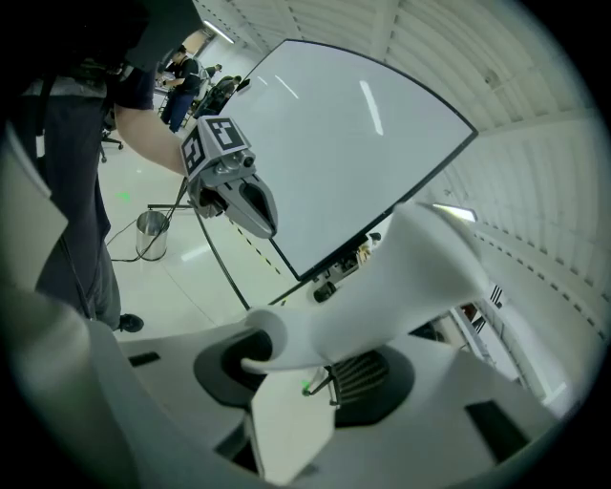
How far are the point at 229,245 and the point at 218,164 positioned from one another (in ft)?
4.877

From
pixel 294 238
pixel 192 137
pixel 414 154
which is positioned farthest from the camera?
pixel 294 238

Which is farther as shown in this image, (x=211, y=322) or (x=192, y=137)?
(x=211, y=322)

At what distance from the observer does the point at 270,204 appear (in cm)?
22.9

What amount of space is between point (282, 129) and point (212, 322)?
1.291 metres

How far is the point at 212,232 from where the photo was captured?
4.600ft

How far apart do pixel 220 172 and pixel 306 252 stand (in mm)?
431

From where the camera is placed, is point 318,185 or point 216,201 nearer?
point 216,201

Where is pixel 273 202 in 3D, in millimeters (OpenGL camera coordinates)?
(-51, 66, -235)

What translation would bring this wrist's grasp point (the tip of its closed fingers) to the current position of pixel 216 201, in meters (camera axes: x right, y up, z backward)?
(-0.134, 0.117, -0.100)

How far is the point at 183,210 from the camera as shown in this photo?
126.3 cm

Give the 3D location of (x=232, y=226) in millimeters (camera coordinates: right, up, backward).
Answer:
(-890, 188, -1683)

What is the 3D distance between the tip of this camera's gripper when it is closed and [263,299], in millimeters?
1421

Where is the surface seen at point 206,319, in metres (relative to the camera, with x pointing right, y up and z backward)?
(-0.720, -0.575, -0.872)

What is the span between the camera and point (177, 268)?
919mm

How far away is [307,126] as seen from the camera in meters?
0.480

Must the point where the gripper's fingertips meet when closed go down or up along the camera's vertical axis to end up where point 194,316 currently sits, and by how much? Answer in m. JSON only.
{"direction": "down", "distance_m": 0.485}

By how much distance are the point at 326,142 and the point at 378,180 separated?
0.772 feet

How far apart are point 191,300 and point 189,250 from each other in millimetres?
457

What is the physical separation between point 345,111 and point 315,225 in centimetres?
45.0

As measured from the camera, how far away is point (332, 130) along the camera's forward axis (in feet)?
1.456

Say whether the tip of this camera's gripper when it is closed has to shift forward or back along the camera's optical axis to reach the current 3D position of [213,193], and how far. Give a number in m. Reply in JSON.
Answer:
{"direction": "forward", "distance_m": 0.091}

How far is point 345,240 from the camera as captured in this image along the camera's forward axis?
48.7 cm

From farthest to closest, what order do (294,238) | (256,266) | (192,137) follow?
(256,266), (294,238), (192,137)

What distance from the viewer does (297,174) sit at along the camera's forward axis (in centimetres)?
52.8

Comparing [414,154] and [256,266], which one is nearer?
[414,154]

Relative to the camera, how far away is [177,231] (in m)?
1.088
